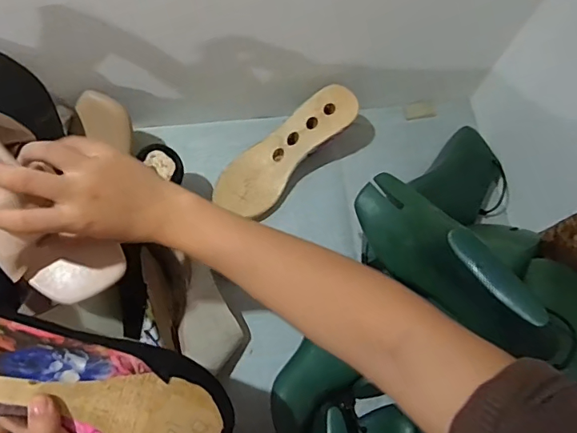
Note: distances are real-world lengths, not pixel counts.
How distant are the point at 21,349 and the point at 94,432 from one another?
0.07 metres

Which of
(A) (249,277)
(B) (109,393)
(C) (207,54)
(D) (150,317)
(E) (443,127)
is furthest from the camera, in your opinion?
(E) (443,127)

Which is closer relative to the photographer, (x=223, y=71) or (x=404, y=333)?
(x=404, y=333)

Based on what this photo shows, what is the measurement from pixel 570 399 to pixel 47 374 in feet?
0.98

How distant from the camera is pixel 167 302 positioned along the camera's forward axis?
53.2cm

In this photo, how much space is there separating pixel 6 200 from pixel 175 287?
24.7 cm

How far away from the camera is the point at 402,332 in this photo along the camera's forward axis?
313 mm

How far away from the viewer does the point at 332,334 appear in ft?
1.11

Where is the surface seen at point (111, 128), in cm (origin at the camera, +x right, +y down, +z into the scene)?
(-22.0, -11.0, 57.1)

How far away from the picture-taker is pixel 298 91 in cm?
63.9

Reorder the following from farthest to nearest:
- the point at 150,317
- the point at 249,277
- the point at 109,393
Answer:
the point at 150,317
the point at 249,277
the point at 109,393

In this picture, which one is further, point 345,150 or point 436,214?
point 345,150

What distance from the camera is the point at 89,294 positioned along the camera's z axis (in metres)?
0.39

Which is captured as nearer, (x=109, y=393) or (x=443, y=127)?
(x=109, y=393)

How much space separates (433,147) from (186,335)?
16.52 inches

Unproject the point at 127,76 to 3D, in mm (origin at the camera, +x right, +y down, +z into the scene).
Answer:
(-199, -173, 568)

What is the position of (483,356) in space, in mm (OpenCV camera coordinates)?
(120, 87, 305)

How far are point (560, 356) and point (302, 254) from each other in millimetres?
268

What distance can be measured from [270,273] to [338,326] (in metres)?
0.06

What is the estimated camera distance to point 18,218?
321mm

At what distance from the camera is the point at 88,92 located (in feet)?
1.83

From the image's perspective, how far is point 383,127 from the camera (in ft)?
2.30

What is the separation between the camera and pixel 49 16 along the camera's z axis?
465 millimetres
